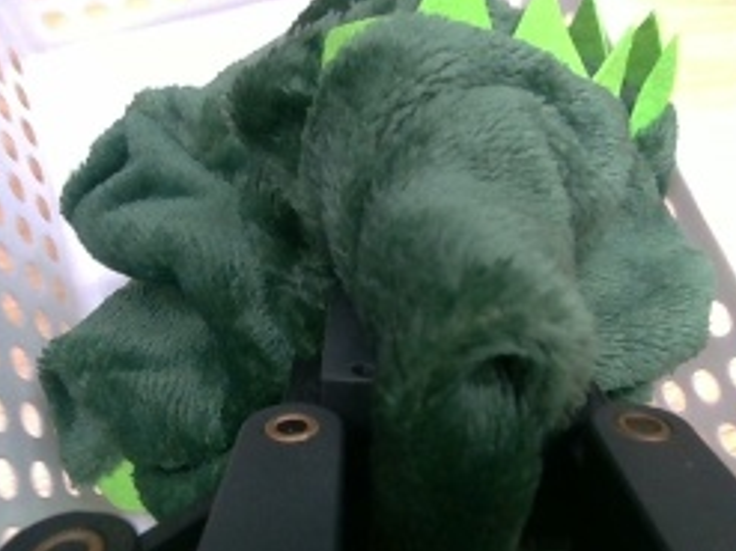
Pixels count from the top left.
For this image, is the camera closer to the point at x=496, y=212 or not, when compared with the point at x=233, y=323? Yes
At which pixel can you see a dark green plush toy, and how far away, in inches? Not visible? Then just say "missing". x=433, y=230, 2.9 inches
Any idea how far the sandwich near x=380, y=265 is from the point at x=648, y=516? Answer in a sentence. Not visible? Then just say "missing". missing
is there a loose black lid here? No
Find the distance between the point at x=156, y=376 and the camera. Tell me briefly. Maybe 4.7 inches.
